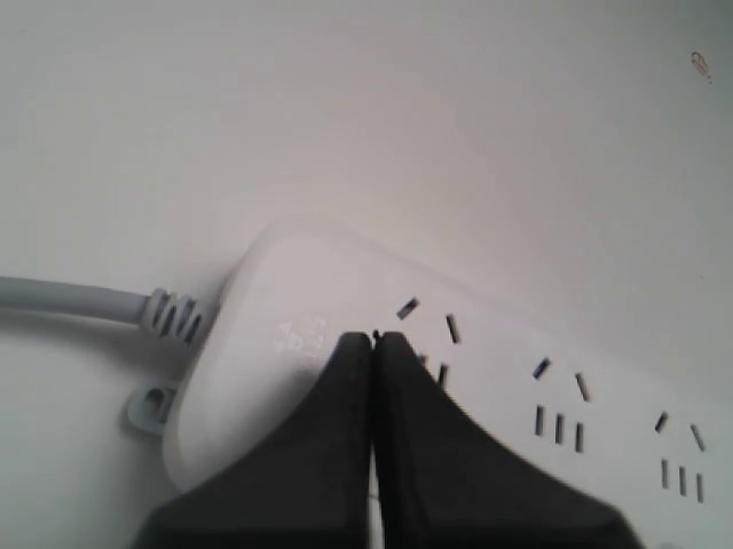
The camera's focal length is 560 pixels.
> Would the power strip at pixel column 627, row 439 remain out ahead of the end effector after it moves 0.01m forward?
Yes
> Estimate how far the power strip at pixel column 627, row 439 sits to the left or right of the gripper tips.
Right: 7.3cm
